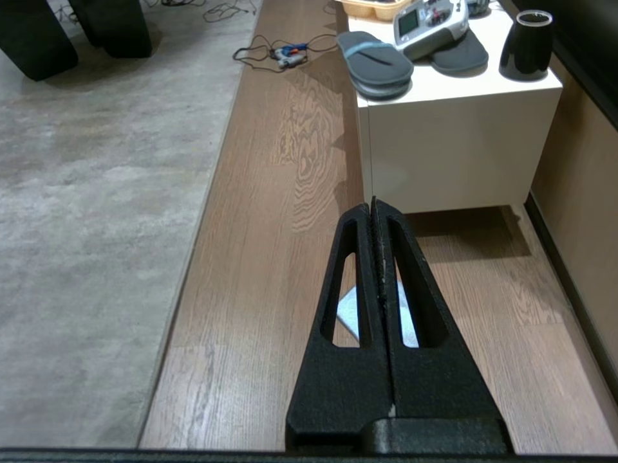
Which has the lower depth value, the point at (216, 419) or the floor @ (259, 270)? Don't guess: give "unknown" if it isn't shown.
point at (216, 419)

What is the range offset of the point at (436, 243) behind the point at (530, 321) (cm)? No need to be exact. Number only.
17

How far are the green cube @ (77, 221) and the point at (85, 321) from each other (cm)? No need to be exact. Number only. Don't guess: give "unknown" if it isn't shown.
unknown

How far off is the white desk @ (452, 154) from whoever took this picture (cm)? No need to be exact. Number only. Don't guess: give "unknown" if it isn't shown.
86

